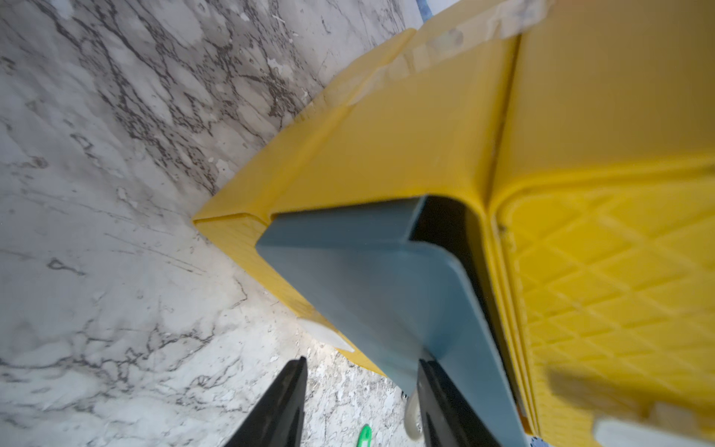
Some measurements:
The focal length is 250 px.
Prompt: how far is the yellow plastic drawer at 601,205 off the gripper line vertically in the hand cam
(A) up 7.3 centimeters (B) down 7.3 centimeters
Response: A

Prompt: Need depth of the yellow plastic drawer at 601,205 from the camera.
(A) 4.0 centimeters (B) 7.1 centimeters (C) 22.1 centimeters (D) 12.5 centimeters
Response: A

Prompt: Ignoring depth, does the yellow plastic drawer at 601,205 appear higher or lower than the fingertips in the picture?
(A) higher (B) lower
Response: A

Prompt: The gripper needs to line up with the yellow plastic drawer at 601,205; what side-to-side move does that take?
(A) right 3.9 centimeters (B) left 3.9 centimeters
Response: A

